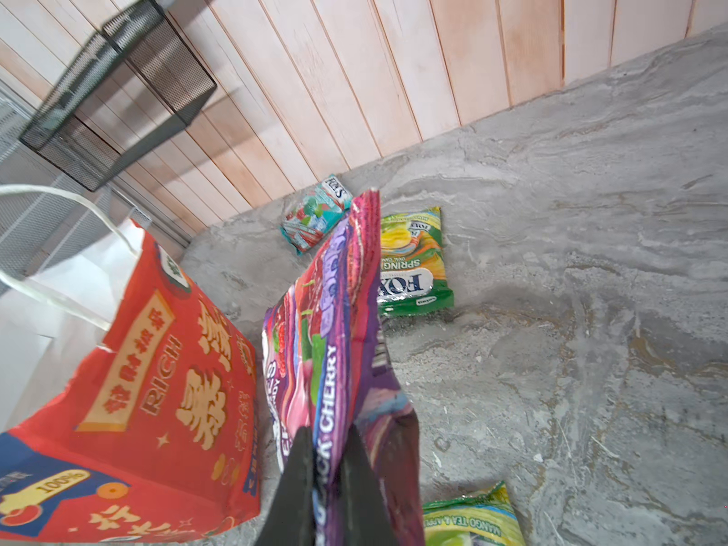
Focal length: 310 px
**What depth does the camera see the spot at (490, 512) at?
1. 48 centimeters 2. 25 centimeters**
2.

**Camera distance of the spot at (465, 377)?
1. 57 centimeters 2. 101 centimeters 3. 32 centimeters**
3.

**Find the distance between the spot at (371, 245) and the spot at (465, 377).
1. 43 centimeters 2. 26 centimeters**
2.

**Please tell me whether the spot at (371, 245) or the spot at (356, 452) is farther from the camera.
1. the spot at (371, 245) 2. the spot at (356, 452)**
1.

